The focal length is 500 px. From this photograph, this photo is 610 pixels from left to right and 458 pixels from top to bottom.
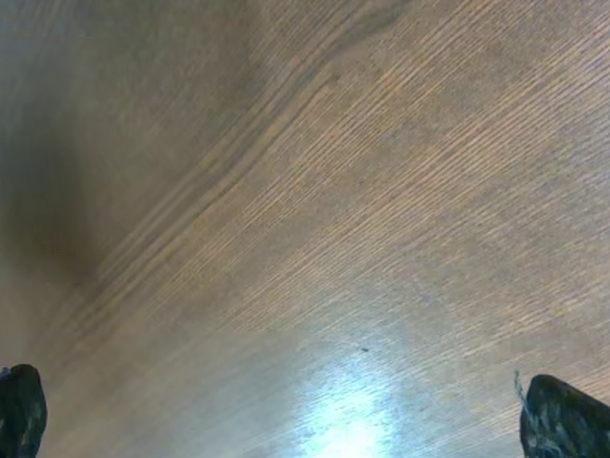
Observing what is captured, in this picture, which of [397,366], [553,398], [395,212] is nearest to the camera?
[553,398]

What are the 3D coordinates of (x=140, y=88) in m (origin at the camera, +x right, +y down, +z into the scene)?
(-0.114, -0.098, 0.339)

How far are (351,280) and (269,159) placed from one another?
3.78 inches

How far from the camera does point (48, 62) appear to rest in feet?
1.192

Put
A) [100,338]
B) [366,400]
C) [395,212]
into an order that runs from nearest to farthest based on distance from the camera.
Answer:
[395,212] → [366,400] → [100,338]

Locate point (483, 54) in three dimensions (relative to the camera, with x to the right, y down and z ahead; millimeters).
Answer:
(89, -87, 249)

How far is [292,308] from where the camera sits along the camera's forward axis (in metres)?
0.362

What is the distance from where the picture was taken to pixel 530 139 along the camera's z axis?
0.256 m

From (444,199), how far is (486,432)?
0.166 m

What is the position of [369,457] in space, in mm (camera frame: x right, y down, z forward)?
(49, 176, 390)

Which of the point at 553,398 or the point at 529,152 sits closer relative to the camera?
the point at 553,398

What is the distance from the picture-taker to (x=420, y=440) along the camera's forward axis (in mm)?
364

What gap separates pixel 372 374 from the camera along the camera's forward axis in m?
0.357

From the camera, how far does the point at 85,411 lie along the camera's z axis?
0.534m

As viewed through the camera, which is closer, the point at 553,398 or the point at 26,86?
the point at 553,398

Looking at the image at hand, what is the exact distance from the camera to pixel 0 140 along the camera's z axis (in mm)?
419

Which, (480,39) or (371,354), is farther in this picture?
(371,354)

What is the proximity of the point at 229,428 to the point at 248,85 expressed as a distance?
0.988ft

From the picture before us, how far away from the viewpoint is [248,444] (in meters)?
0.443

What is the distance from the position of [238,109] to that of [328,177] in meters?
0.072

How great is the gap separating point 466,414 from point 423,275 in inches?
4.13

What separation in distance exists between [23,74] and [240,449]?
1.199ft

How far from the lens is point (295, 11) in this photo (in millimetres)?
277
